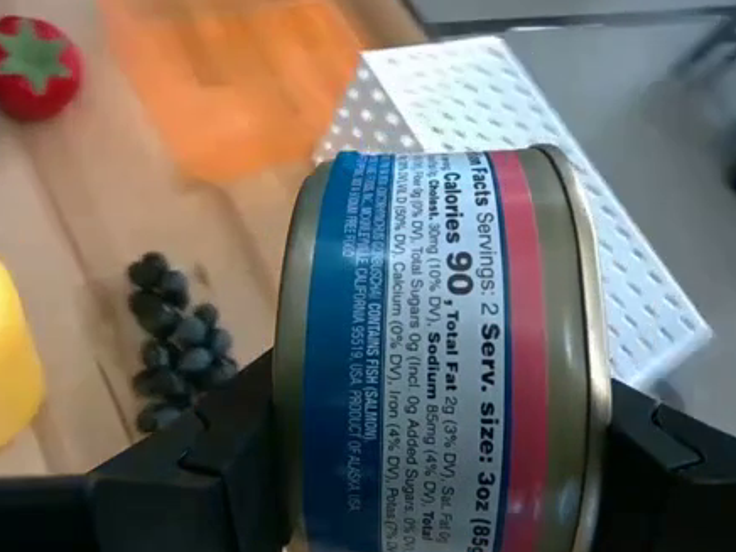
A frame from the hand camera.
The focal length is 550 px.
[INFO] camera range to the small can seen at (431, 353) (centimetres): 7.2
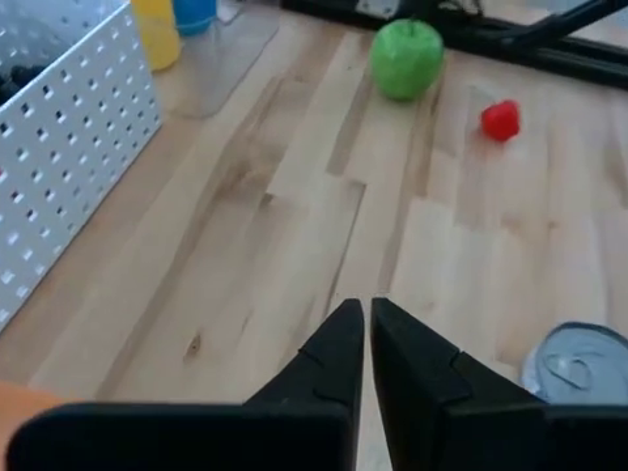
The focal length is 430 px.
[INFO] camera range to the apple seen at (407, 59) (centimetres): 44.0
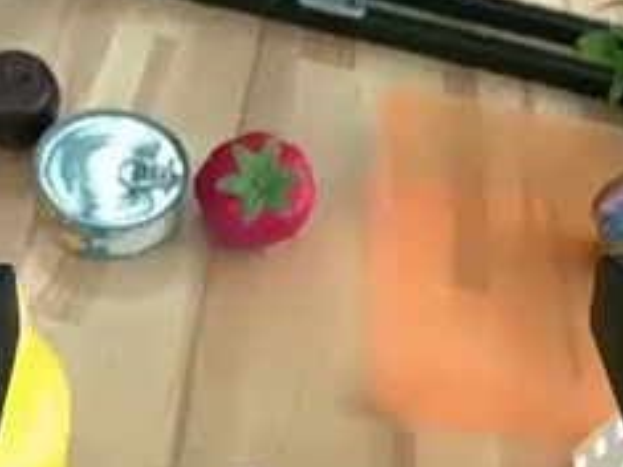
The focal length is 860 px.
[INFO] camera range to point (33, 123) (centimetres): 47.6
